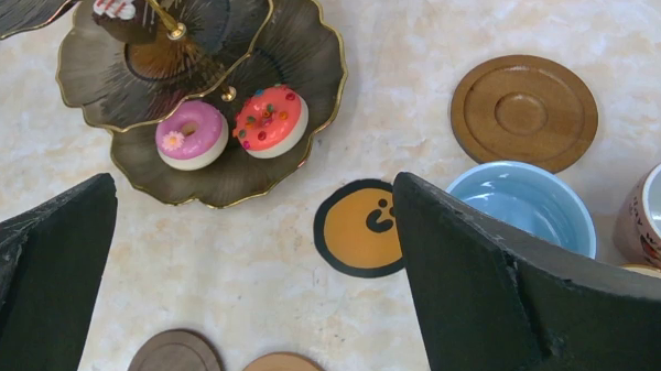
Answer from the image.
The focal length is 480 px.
Considering the location of the bare brown coaster at (177, 353), what displacement along the camera's left/right, up/down and forward/back would the pink doughnut at (193, 129) need to reach it? Roughly is fine. Answer: 1 cm left, 19 cm down, 5 cm back.
The turned light-wood coaster at (524, 109) vs. the smooth light blue mug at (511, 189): which is closer to the gripper fingertips? Answer: The smooth light blue mug.
